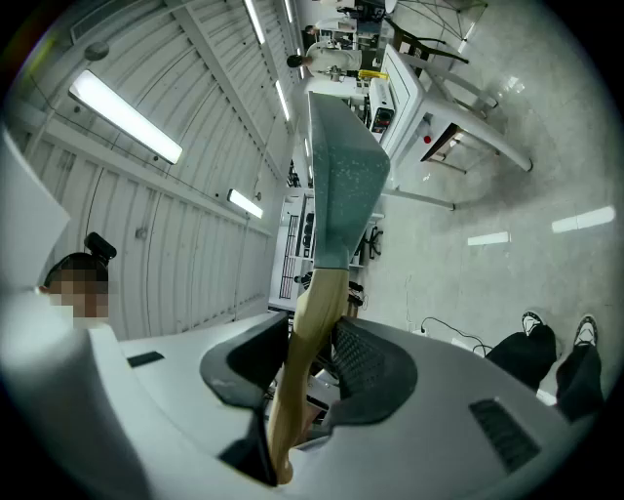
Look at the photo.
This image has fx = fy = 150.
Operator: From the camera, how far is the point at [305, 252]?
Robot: 4.11 meters
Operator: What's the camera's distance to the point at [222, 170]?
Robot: 2.16 meters
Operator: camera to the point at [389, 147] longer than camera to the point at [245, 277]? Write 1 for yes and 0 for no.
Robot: 0
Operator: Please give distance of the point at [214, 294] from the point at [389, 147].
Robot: 3.12 meters
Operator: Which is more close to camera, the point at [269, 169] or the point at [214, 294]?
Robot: The point at [214, 294]
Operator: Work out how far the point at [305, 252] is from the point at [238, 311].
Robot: 2.28 meters
